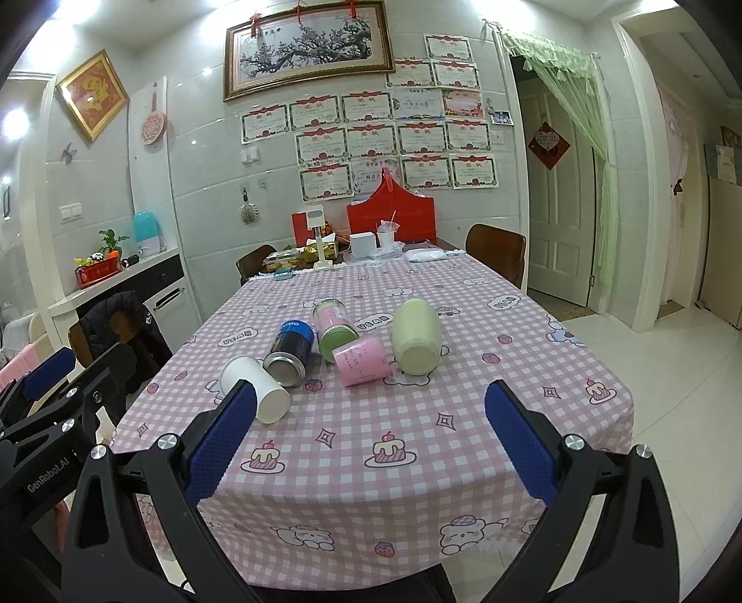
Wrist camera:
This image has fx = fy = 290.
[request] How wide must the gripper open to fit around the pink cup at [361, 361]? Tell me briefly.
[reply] Somewhere near 6.7 cm.
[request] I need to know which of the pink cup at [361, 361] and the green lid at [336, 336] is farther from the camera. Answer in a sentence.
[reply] The green lid is the more distant one.
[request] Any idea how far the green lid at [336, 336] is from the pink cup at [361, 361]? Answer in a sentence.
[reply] It's about 7.7 cm.
